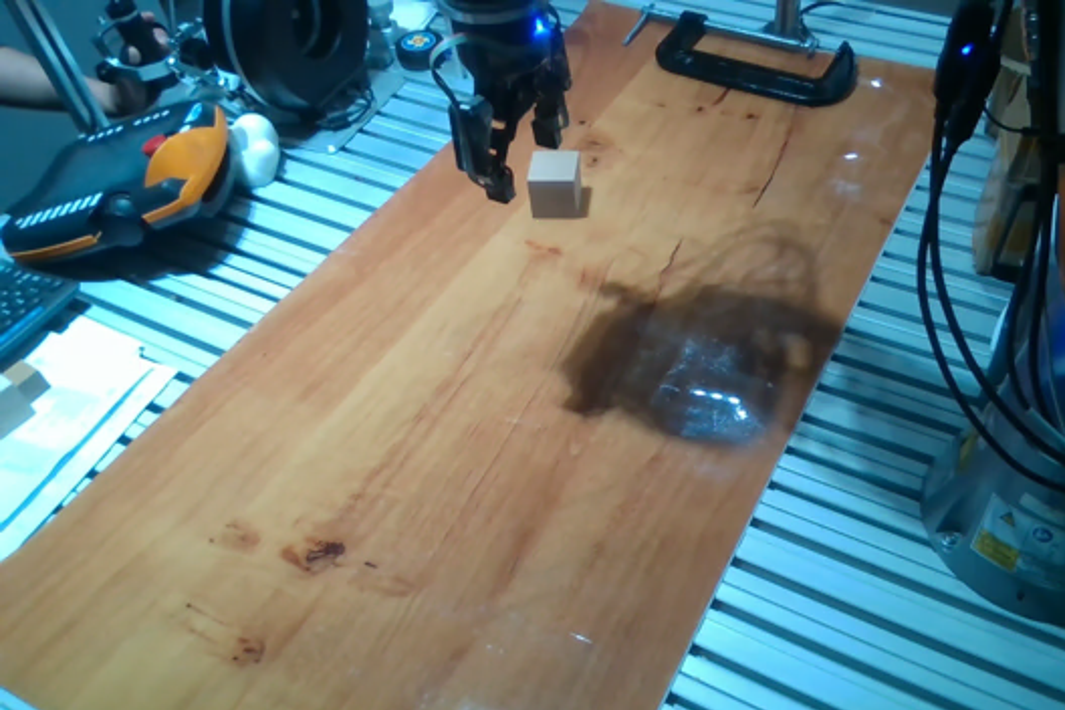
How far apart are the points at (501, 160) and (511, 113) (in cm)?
4.0
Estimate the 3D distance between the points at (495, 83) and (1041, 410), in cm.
48.7
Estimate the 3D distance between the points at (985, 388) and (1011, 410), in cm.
4.1
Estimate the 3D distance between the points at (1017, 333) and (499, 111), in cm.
44.7
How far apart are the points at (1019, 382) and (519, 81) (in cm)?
46.3
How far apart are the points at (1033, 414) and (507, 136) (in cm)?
46.6
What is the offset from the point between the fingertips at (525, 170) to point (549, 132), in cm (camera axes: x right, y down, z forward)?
2.1, -3.8, 1.4
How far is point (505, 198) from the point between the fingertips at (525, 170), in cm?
4.9
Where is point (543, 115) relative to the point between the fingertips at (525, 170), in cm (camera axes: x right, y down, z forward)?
1.6, -5.0, 0.3
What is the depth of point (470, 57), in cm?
72.7
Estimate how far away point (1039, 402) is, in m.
0.677
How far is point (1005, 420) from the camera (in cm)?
69.8
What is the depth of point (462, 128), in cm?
73.9
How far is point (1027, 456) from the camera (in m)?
0.684
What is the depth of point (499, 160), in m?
0.775
